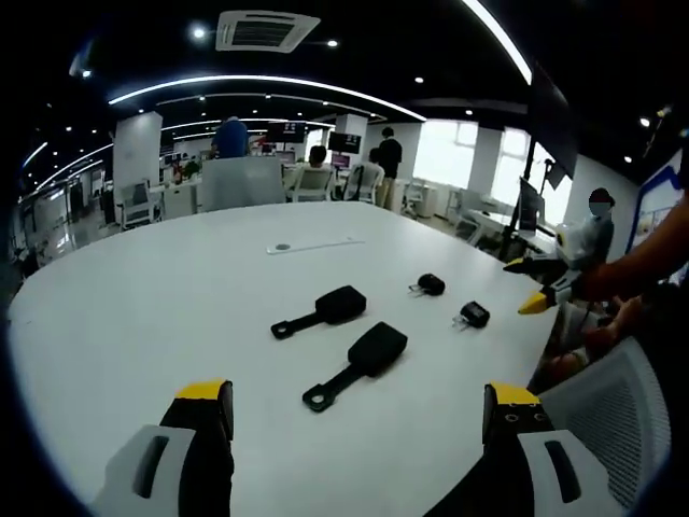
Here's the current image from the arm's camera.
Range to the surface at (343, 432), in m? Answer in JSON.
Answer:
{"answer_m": 0.198}
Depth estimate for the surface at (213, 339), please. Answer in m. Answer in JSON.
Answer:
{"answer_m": 0.277}
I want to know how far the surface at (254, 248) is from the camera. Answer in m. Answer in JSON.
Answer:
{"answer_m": 0.566}
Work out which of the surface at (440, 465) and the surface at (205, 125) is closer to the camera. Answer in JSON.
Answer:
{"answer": "surface at (440, 465)"}
